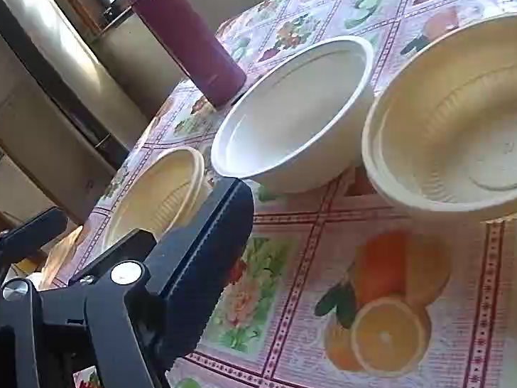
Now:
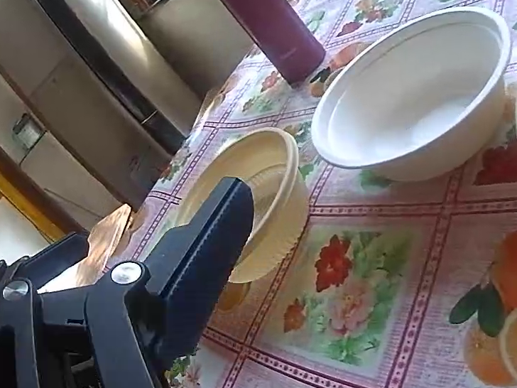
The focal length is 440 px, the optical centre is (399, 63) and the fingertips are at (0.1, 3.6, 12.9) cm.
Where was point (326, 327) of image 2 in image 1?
[223, 320]
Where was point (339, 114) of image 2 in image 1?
[238, 135]
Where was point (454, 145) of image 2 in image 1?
[311, 162]
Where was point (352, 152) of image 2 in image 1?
[243, 168]
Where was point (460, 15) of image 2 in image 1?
[342, 44]
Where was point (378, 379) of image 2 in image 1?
[258, 363]
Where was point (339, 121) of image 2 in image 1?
[237, 141]
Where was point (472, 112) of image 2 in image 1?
[325, 134]
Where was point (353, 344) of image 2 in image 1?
[242, 333]
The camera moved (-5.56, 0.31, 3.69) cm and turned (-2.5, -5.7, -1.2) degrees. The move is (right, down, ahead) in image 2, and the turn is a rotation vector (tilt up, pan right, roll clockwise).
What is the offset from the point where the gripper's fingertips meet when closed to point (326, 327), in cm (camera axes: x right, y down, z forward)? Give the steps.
Match in image 1: (223, 320)
Lens distortion: too large to triangulate
Estimated depth ≈ 22.8 cm
Right of the camera ≈ -4.4 cm
Down from the camera ≈ 15.9 cm
From the fingertips = (right, down, depth) − fingertips = (-4.4, 15.9, 22.8) − (0.1, 3.6, 12.9) = (-4.5, 12.3, 9.9) cm
Between the fingers? no
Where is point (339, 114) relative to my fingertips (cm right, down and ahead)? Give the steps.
Match in image 1: (238, 135)
Lens distortion: too large to triangulate
Estimated depth ≈ 32.4 cm
Right of the camera = (x − centre x) × depth ÷ focal length = (339 − 399) × 32.4 ÷ 440 = -4.4 cm
Down from the camera = (y − centre y) × depth ÷ focal length = (114 − 63) × 32.4 ÷ 440 = 3.8 cm
From the fingertips = (right, down, depth) − fingertips = (-4.4, 3.8, 32.4) − (0.1, 3.6, 12.9) = (-4.5, 0.2, 19.5) cm
Between the fingers? no
